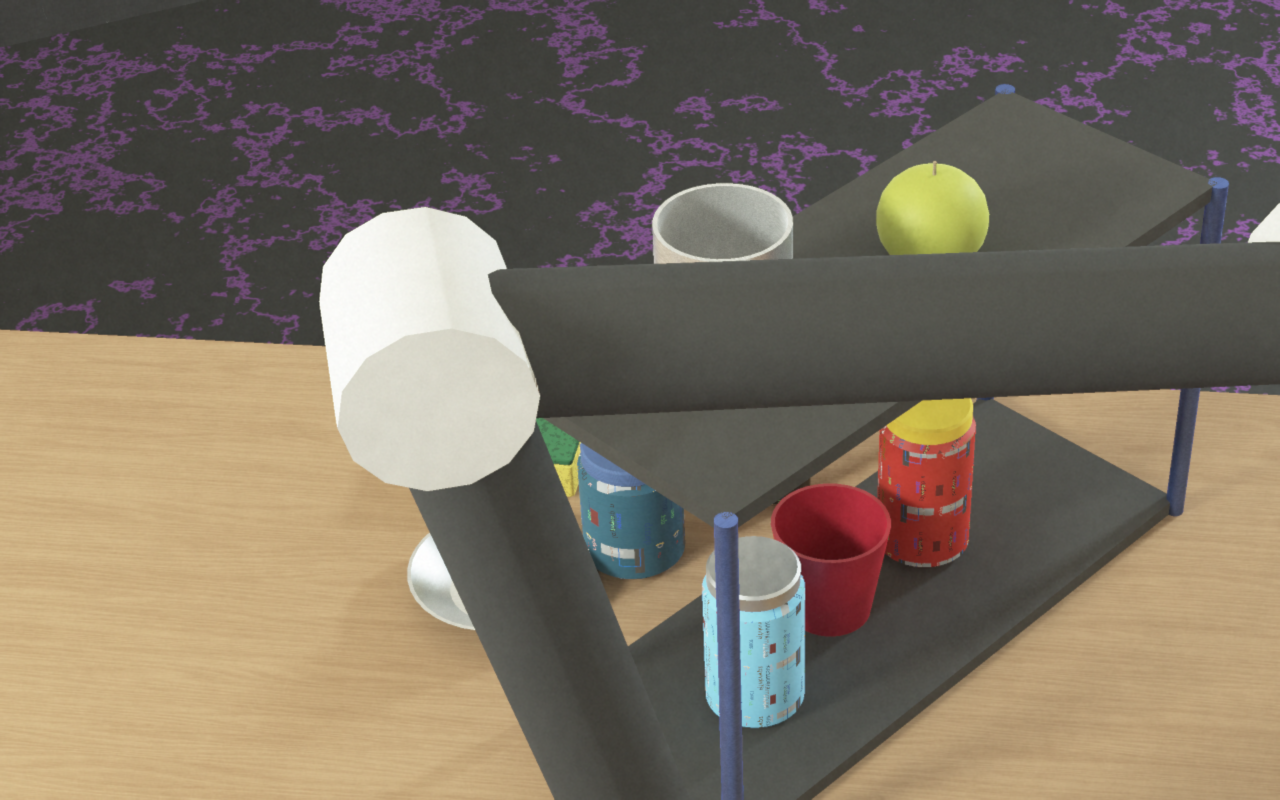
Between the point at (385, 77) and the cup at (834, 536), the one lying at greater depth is the point at (385, 77).
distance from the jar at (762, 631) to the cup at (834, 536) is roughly 0.6 feet
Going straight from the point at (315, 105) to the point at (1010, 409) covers 7.3 feet.
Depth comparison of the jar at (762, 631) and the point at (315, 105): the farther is the point at (315, 105).
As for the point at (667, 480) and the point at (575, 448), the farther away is the point at (575, 448).
